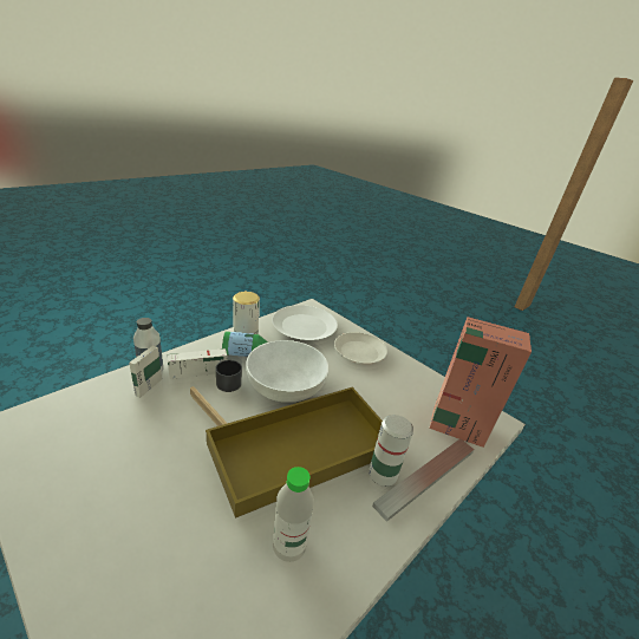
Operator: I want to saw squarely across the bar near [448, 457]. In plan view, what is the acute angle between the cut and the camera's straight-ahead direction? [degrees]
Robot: 39°
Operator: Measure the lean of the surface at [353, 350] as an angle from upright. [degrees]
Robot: 90°
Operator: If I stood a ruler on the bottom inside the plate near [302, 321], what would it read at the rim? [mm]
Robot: 15 millimeters
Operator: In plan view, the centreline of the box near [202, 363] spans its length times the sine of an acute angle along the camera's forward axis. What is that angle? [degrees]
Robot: 19°
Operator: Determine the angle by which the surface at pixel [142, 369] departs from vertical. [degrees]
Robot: 0°
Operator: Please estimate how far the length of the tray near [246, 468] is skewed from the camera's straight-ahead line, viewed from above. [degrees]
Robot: 57°
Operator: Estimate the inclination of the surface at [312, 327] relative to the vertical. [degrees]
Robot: 90°
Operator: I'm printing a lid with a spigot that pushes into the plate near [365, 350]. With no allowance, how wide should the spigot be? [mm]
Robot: 138 millimeters
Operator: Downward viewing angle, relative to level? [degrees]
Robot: 31°
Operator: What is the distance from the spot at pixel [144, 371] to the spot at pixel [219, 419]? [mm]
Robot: 196 millimeters
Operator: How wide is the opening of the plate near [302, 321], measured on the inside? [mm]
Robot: 183 millimeters
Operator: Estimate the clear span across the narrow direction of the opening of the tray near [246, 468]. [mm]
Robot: 156 millimeters
